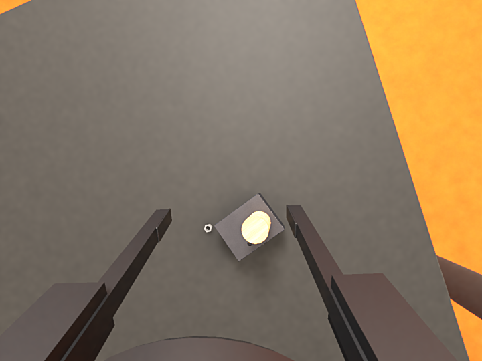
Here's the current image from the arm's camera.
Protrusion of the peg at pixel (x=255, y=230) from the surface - 0.053 m
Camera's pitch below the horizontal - 81°
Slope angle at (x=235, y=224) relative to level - 0°
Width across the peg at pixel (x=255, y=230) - 0.027 m
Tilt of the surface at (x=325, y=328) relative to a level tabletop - 0°
